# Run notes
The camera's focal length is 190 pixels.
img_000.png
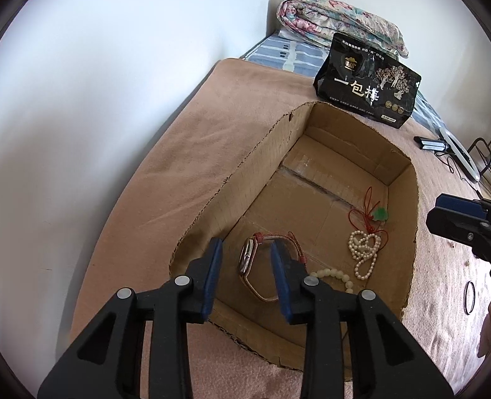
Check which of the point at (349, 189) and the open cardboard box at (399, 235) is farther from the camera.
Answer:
the point at (349, 189)
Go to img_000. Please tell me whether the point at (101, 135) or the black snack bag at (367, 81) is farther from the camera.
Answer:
the black snack bag at (367, 81)
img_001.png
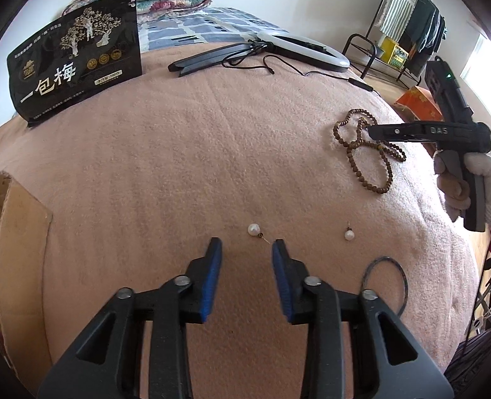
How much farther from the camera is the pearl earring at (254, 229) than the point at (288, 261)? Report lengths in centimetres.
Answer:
approx. 4.1cm
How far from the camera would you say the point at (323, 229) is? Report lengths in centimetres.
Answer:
approx. 14.8cm
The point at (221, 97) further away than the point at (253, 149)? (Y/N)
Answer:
Y
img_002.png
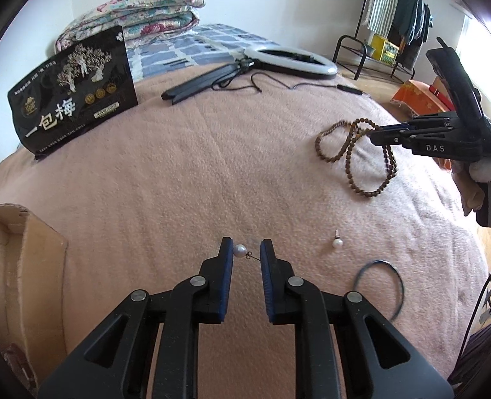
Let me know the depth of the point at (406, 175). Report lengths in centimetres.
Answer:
approx. 21.7cm
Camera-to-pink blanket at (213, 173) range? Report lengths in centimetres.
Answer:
approx. 19.3cm
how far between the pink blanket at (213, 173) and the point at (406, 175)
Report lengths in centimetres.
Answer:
approx. 27.6cm
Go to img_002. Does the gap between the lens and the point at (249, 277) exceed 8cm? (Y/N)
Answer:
Y
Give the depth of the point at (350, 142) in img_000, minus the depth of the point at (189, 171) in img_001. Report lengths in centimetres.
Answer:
7.4cm
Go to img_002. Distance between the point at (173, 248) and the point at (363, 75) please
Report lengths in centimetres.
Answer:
approx. 219.8cm
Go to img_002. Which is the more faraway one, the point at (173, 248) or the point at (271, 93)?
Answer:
the point at (271, 93)
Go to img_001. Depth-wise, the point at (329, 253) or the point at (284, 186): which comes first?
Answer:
the point at (329, 253)
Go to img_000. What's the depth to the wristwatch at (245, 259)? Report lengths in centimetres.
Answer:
approx. 14.3cm
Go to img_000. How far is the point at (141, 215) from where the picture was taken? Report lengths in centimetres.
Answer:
approx. 18.4cm
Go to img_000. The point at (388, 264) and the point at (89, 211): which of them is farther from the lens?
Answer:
the point at (89, 211)
